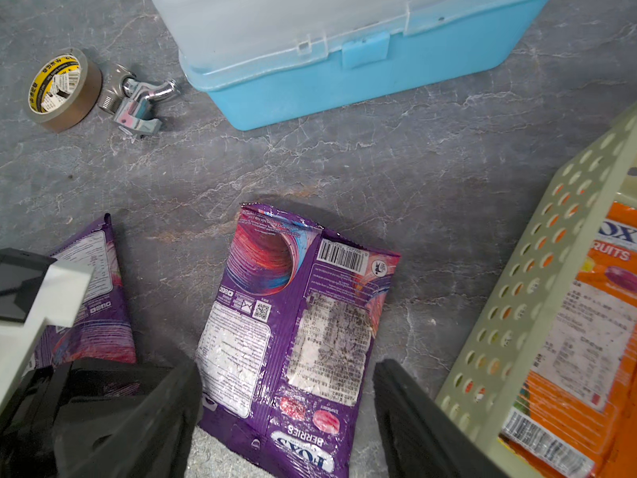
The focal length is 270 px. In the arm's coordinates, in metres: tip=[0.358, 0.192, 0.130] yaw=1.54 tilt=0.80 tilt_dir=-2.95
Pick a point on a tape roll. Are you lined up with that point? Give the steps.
Tape roll: pixel (65, 87)
Where the gripper would land if it went straight down: (319, 355)
Gap right in the picture: about -0.309 m
Gap up in the picture: about 0.280 m
Picture right, in the arm's axes = (cos(yaw), sin(yaw)) = (cos(1.54), sin(1.54)) = (0.031, 1.000)
Picture up, in the arm's axes = (-sin(yaw), cos(yaw)) = (-1.000, 0.031)
Move = gap right * picture right + gap up * picture up = -0.309 * (0.031, 1.000) + 0.280 * (-1.000, 0.031) = (-0.290, -0.300) m
New position = tip + move = (0.358, 0.192) + (-0.290, -0.300) = (0.068, -0.108) m
Distance to move = sqrt((-0.290)^2 + (-0.300)^2) = 0.417 m
Lined up (within 0.02 m)? 0.417 >= 0.02, so no
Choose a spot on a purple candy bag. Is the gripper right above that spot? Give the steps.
Purple candy bag: pixel (290, 329)
Where the gripper would land if it went straight down: (319, 355)
Gap right in the picture: about -0.019 m
Gap up in the picture: about 0.015 m
Picture right, in the arm's axes = (cos(yaw), sin(yaw)) = (cos(1.54), sin(1.54)) = (0.031, 1.000)
Picture up, in the arm's axes = (-sin(yaw), cos(yaw)) = (-1.000, 0.031)
Move = gap right * picture right + gap up * picture up = -0.019 * (0.031, 1.000) + 0.015 * (-1.000, 0.031) = (-0.016, -0.019) m
New position = tip + move = (0.358, 0.192) + (-0.016, -0.019) = (0.342, 0.173) m
Distance to move = sqrt((-0.016)^2 + (-0.019)^2) = 0.025 m
Lined up (within 0.02 m)? 0.025 >= 0.02, so no
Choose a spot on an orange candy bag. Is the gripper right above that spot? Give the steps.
Orange candy bag: pixel (564, 420)
Where the gripper would land if it went straight down: (319, 355)
Gap right in the picture: about 0.126 m
Gap up in the picture: about -0.024 m
Picture right, in the arm's axes = (cos(yaw), sin(yaw)) = (cos(1.54), sin(1.54)) = (0.031, 1.000)
Picture up, in the arm's axes = (-sin(yaw), cos(yaw)) = (-1.000, 0.031)
Move = gap right * picture right + gap up * picture up = 0.126 * (0.031, 1.000) + (-0.024) * (-1.000, 0.031) = (0.028, 0.125) m
New position = tip + move = (0.358, 0.192) + (0.028, 0.125) = (0.386, 0.317) m
Distance to move = sqrt(0.028^2 + 0.125^2) = 0.128 m
Lined up (within 0.02 m)? 0.128 >= 0.02, so no
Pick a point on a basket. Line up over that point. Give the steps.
Basket: pixel (524, 306)
Where the gripper would land if it went straight down: (319, 355)
Gap right in the picture: about 0.109 m
Gap up in the picture: about 0.027 m
Picture right, in the arm's axes = (cos(yaw), sin(yaw)) = (cos(1.54), sin(1.54)) = (0.031, 1.000)
Picture up, in the arm's axes = (-sin(yaw), cos(yaw)) = (-1.000, 0.031)
Move = gap right * picture right + gap up * picture up = 0.109 * (0.031, 1.000) + 0.027 * (-1.000, 0.031) = (-0.024, 0.110) m
New position = tip + move = (0.358, 0.192) + (-0.024, 0.110) = (0.334, 0.302) m
Distance to move = sqrt((-0.024)^2 + 0.110^2) = 0.113 m
Lined up already (within 0.02 m)? 0.113 >= 0.02, so no
